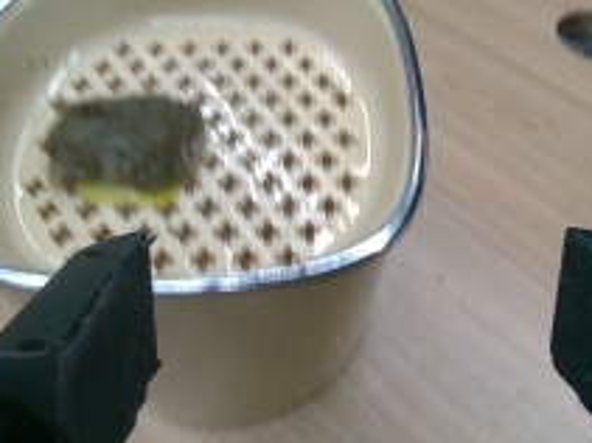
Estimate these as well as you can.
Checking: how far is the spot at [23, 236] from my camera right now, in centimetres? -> 18.9 centimetres
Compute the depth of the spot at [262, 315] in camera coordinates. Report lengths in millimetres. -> 162 millimetres
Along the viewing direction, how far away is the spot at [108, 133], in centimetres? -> 19.2 centimetres
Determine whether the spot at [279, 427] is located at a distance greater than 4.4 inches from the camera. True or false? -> true
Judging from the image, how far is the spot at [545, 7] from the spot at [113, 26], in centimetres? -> 30.0 centimetres
